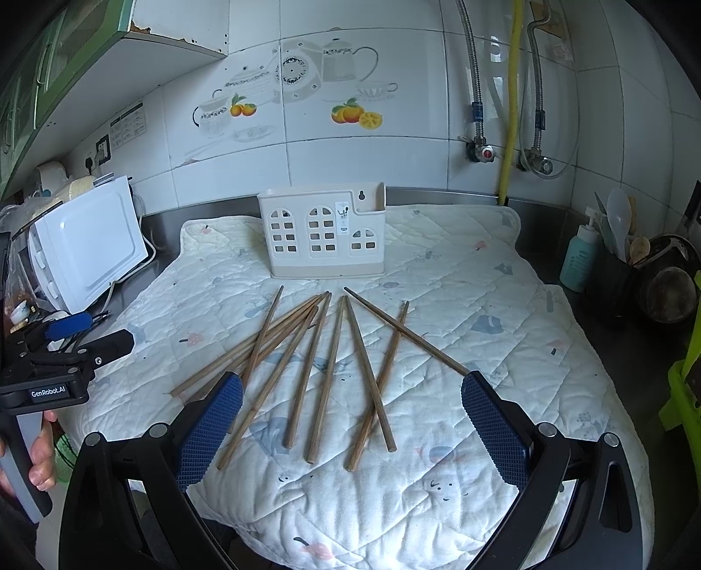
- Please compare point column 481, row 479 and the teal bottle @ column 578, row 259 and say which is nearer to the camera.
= point column 481, row 479
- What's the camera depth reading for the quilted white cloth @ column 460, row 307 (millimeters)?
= 352
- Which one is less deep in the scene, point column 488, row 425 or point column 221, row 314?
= point column 488, row 425
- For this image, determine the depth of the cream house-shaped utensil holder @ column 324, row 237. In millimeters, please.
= 402
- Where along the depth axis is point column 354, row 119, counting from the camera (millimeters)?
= 448
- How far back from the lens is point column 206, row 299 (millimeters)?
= 404
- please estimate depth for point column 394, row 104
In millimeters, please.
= 422
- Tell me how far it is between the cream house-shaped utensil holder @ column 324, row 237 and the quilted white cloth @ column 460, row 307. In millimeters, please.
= 224
